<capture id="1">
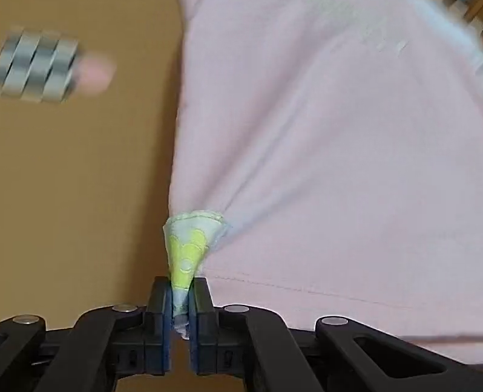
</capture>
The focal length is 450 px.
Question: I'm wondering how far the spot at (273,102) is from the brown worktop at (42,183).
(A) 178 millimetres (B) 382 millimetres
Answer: (A) 178 millimetres

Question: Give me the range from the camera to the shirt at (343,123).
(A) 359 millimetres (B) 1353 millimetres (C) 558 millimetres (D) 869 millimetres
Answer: (A) 359 millimetres

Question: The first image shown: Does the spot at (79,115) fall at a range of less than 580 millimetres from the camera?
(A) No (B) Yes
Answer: (B) Yes

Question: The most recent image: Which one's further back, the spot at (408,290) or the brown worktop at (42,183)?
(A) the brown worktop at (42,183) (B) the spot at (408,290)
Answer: (B) the spot at (408,290)

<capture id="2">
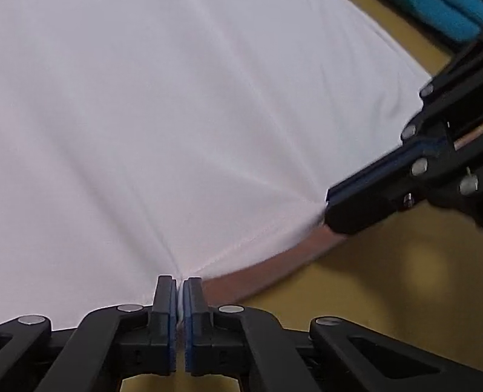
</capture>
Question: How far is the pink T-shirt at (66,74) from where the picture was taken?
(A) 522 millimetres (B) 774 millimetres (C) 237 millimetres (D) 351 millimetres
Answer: (C) 237 millimetres

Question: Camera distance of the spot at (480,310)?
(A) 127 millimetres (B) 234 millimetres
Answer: (B) 234 millimetres

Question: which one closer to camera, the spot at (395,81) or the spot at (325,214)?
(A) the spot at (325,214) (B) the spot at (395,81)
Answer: (A) the spot at (325,214)

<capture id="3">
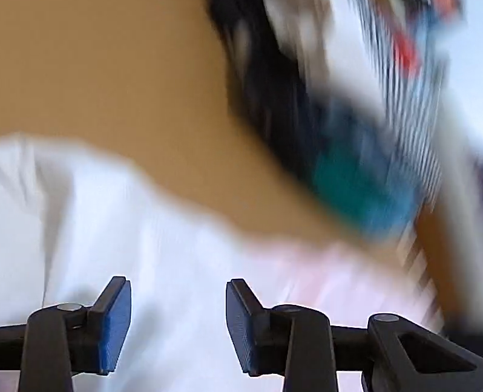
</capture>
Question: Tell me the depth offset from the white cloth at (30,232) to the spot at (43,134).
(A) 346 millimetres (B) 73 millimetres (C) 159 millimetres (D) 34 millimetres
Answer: (D) 34 millimetres

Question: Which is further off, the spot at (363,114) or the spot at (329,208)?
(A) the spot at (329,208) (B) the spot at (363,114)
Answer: (A) the spot at (329,208)

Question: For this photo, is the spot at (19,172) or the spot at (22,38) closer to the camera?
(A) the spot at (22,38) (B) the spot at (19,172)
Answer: (B) the spot at (19,172)

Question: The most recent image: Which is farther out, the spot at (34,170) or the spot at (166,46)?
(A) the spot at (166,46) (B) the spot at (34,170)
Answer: (A) the spot at (166,46)

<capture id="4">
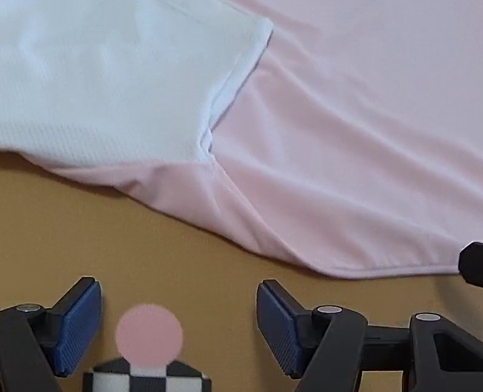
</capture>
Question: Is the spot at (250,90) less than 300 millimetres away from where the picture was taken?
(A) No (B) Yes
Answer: (B) Yes

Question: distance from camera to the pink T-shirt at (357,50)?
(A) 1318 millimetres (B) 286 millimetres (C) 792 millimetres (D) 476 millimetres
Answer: (B) 286 millimetres

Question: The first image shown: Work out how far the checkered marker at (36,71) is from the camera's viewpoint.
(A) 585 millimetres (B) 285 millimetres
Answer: (B) 285 millimetres

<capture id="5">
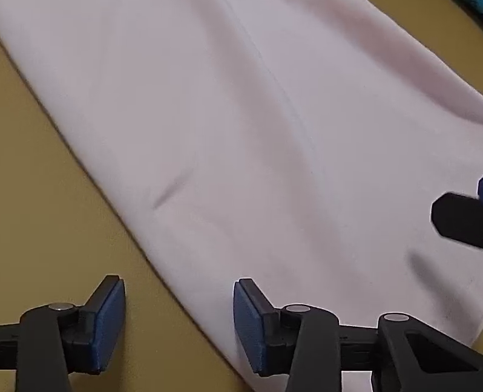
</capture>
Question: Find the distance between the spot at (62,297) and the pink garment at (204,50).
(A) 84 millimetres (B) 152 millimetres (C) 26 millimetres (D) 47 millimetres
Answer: (B) 152 millimetres

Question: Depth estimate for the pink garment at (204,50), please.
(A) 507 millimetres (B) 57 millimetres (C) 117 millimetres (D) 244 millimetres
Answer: (D) 244 millimetres

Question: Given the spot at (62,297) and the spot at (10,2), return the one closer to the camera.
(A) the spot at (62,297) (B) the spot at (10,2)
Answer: (A) the spot at (62,297)

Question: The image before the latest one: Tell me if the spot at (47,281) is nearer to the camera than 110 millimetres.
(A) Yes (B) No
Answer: (B) No

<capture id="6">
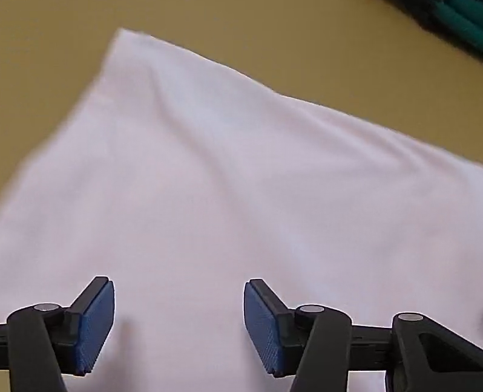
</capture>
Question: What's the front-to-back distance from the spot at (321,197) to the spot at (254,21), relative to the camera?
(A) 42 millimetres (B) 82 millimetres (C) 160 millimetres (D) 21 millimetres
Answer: (B) 82 millimetres

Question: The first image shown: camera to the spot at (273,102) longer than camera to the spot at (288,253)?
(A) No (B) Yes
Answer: (B) Yes

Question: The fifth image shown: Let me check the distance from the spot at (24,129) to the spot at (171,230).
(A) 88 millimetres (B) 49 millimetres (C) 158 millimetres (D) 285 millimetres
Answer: (A) 88 millimetres

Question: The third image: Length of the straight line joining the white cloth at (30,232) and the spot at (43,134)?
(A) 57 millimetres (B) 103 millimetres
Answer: (A) 57 millimetres

